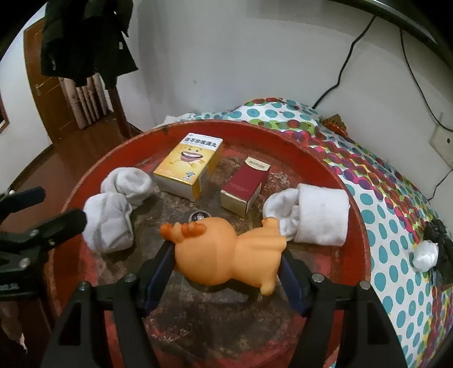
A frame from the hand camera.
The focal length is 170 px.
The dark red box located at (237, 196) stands 28 millimeters high.
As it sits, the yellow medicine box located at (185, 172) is 30 millimeters tall.
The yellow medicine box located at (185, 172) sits 180 millimeters from the camera.
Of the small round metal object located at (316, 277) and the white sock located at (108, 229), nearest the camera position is the small round metal object.
